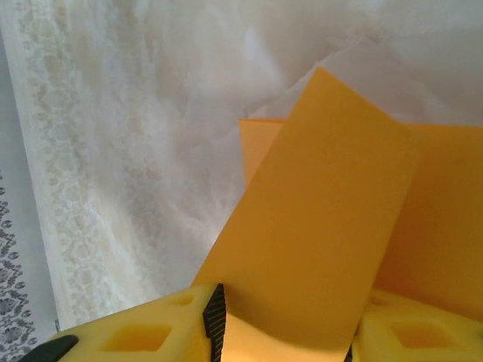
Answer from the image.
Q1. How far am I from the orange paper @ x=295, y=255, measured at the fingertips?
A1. 2.3 cm.

